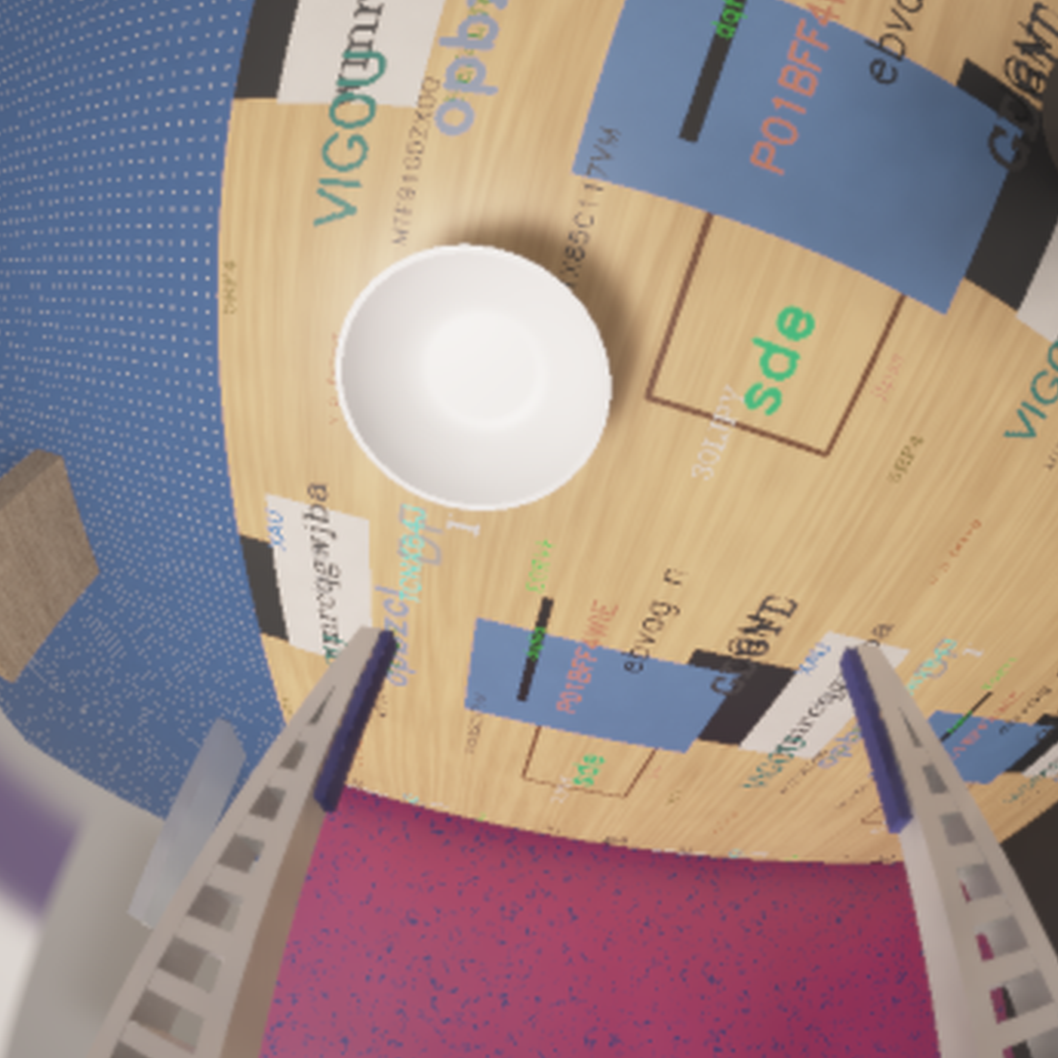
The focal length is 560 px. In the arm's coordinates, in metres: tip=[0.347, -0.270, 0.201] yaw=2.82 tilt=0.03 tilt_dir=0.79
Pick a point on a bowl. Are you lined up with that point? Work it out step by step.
Bowl: pixel (472, 376)
Spot straight below the gripper: (634, 338)
Offset right in the image ~ -0.076 m
Offset up in the image ~ -0.018 m
Image right, in the arm's axes = (cos(yaw), sin(yaw)) = (cos(2.82), sin(2.82)) = (-0.949, 0.316)
Image up, in the arm's axes = (-sin(yaw), cos(yaw)) = (-0.316, -0.949)
Move = offset right * image right + offset up * image up = -0.076 * (-0.949, 0.316) + (-0.018) * (-0.316, -0.949) = (0.078, -0.007) m
Target = tip + move = (0.347, -0.270) + (0.078, -0.007) = (0.425, -0.277) m
Distance to move = sqrt(0.078**2 + (-0.007)**2) = 0.078 m
Lined up (within 0.02 m)? 0.078 >= 0.02, so no
